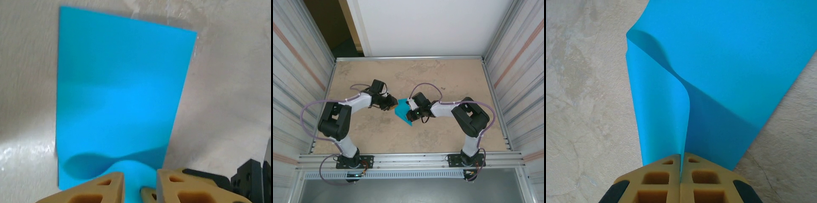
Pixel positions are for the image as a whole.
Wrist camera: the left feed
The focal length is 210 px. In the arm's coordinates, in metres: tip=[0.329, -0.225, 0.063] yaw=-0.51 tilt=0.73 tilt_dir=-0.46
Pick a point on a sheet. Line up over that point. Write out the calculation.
Sheet: pixel (123, 83)
Spot straight below the gripper: (87, 136)
Error right in the image ≈ 0.027 m
Error up in the image ≈ 0.028 m
Image right, in the arm's axes = (cos(yaw), sin(yaw)) = (cos(-0.51), sin(-0.51)) = (0.873, -0.488)
Image up, in the arm's axes = (-sin(yaw), cos(yaw)) = (0.488, 0.873)
Move = error right * image right + error up * image up = 0.027 * (0.873, -0.488) + 0.028 * (0.488, 0.873) = (0.037, 0.011) m
Goal = tip + move = (0.329, -0.225) + (0.037, 0.011) = (0.366, -0.214) m
Distance to move = sqrt(0.037^2 + 0.011^2) = 0.039 m
Already lined up (within 0.02 m)? 0.039 >= 0.02, so no
